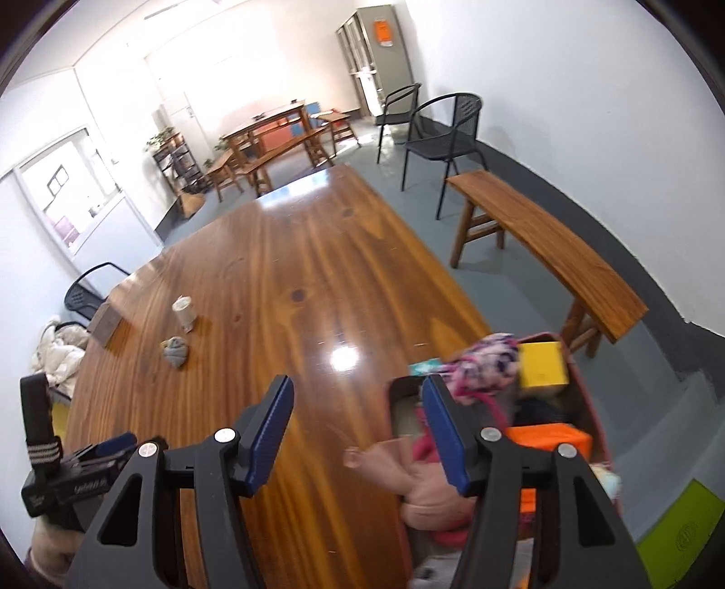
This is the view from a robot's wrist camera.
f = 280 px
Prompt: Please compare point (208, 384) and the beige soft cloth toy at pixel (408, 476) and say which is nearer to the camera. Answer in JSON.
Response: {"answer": "beige soft cloth toy at pixel (408, 476)"}

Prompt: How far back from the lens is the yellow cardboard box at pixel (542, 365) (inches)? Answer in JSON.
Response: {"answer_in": 8.0}

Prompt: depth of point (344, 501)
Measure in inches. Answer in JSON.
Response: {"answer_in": 8.7}

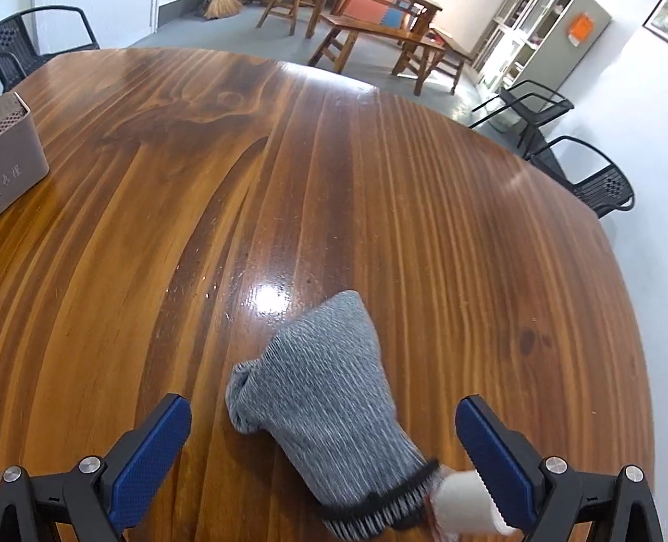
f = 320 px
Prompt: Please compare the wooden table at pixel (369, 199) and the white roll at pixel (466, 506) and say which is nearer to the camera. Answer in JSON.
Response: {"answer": "white roll"}

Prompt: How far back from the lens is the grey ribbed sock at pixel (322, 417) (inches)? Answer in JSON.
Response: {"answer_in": 4.0}

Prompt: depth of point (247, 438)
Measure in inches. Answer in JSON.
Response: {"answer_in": 5.3}

